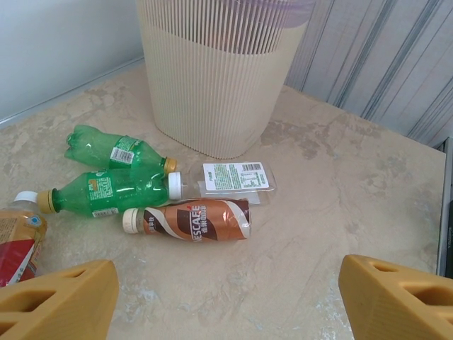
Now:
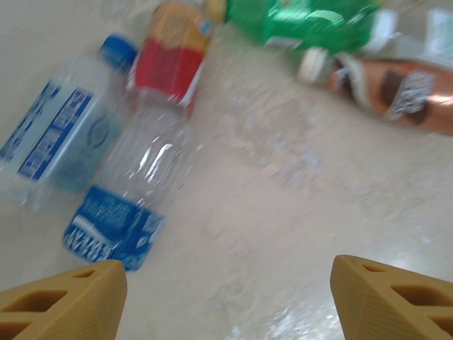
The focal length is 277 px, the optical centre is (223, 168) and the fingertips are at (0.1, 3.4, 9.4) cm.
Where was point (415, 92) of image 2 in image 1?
[199, 218]
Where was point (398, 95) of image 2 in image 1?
[191, 223]
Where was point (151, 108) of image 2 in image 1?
out of view
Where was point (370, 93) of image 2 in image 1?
[173, 228]
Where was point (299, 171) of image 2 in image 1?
[139, 308]
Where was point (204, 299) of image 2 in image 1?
out of view
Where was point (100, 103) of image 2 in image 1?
out of view
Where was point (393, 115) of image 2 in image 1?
[198, 237]
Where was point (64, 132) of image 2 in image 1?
out of view
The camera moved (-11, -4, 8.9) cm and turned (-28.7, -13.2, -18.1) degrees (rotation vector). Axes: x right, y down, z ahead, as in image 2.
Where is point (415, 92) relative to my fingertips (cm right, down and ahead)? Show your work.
In image 1: (199, 218)
Lens distortion: small
Corrected for the turn = (199, 218) rotated by (28.7, 13.2, 18.1) degrees = (272, 77)
Parallax in x = 272 − 415 = -143 px
Pixels from centre = 272 − 223 = 49 px
Depth = (focal length × move right − pixels from centre × move ahead) / parallax = (277 × (-11) − 49 × 8.9) / (-143) = (-3047 − 436.1) / (-143) = -3483.1 / (-143) = 24.4 cm
Right of the camera ≈ 17.1 cm
Down from the camera ≈ -6.8 cm
Offset = (right, down, depth) − fingertips = (17.1, -6.8, 24.4) − (0.1, 3.4, 9.4) = (17.0, -10.2, 15.0) cm
Between the fingers? no
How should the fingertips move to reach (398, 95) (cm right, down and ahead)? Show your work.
In image 1: (191, 223)
Lens distortion: small
Corrected for the turn = (191, 223) rotated by (28.7, 13.2, 18.1) degrees = (262, 80)
Parallax in x = 262 − 398 = -136 px
Pixels from centre = 262 − 223 = 39 px
Depth = (focal length × move right − pixels from centre × move ahead) / parallax = (277 × (-11) − 39 × 8.9) / (-136) = (-3047 − 347.1) / (-136) = -3394.1 / (-136) = 25.0 cm
Right of the camera ≈ 16.0 cm
Down from the camera ≈ -6.6 cm
Offset = (right, down, depth) − fingertips = (16.0, -6.6, 25.0) − (0.1, 3.4, 9.4) = (15.9, -10.0, 15.6) cm
Between the fingers? no
